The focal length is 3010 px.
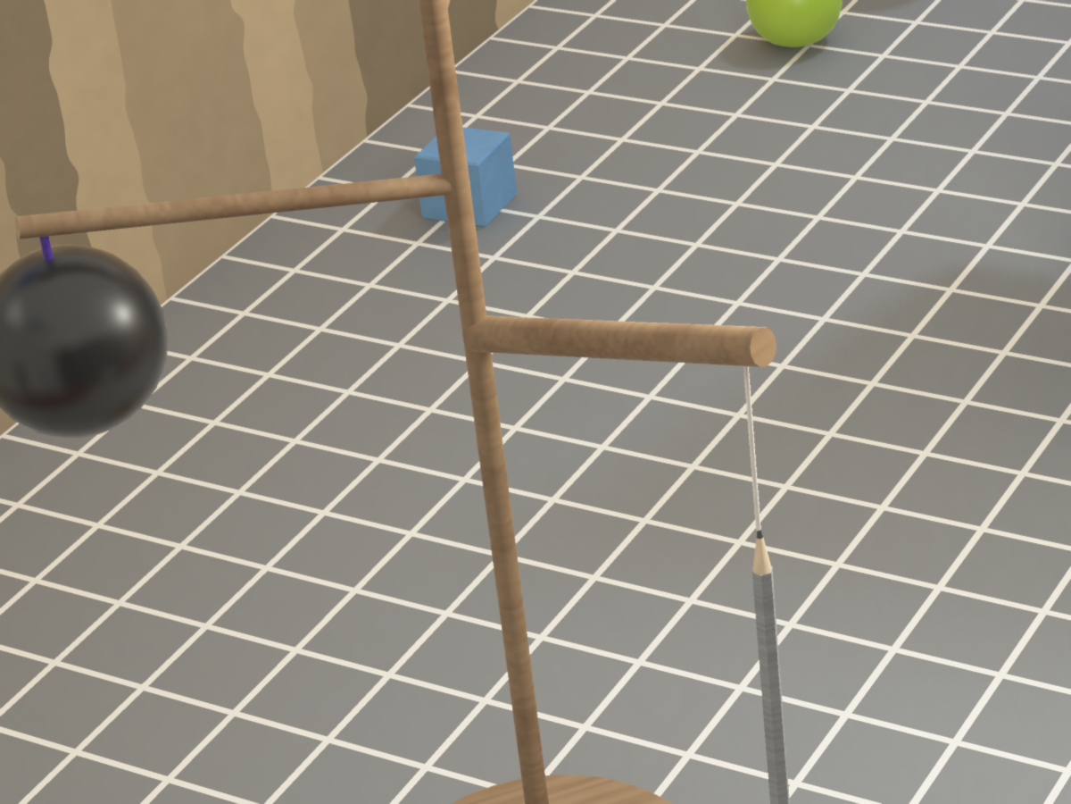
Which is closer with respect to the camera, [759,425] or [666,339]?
[666,339]

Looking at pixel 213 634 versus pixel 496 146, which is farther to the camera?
pixel 496 146

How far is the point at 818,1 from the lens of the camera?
187.1 centimetres

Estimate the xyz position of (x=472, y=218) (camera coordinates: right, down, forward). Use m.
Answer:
(-0.022, -0.065, 1.066)

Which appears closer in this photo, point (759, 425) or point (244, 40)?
point (759, 425)

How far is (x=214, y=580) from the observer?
1.459 metres

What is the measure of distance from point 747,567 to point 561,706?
5.14 inches

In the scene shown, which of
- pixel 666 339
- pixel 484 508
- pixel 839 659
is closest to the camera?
pixel 666 339

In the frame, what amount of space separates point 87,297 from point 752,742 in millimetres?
427

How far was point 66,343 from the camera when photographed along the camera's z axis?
1006 mm

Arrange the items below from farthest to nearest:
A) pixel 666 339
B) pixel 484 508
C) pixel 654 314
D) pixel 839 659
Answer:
pixel 654 314 > pixel 484 508 > pixel 839 659 > pixel 666 339

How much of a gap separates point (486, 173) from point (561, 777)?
1.764ft

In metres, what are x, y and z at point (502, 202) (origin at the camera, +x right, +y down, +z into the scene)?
(-0.019, -0.116, 1.754)

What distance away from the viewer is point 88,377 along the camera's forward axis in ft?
3.313

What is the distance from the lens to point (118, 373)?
1.015 meters

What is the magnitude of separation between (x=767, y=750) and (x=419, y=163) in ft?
2.347

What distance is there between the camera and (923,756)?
4.229 ft

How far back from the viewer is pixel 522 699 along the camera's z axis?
1.172 metres

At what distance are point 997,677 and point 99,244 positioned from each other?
57.8cm

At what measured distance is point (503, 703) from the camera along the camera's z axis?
1351 mm

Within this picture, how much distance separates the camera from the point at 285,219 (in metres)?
1.775

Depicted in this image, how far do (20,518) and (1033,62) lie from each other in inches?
27.81

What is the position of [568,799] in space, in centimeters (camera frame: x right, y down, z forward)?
(1.4, 16.7, 126.7)
